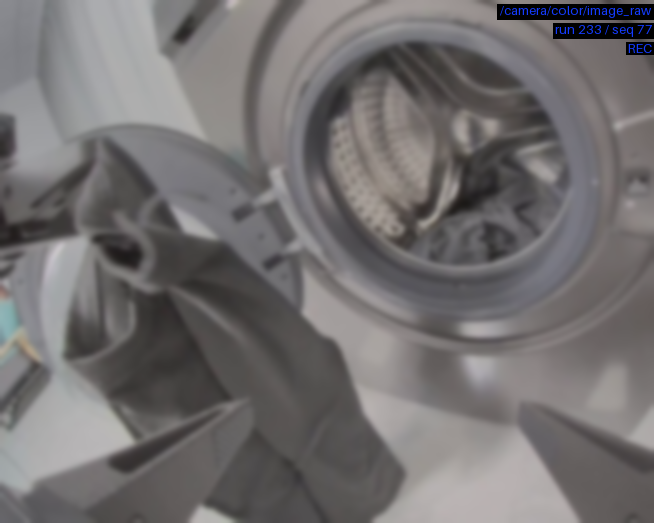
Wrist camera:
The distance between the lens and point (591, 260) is 19.2cm.
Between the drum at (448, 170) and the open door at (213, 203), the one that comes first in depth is the open door.
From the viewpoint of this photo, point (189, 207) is 34.2cm away.
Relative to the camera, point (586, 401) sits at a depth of 27.7cm.
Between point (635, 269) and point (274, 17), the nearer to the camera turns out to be point (635, 269).
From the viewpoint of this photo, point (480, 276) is 35.0cm away.
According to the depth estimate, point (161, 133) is 31.4cm from the camera.
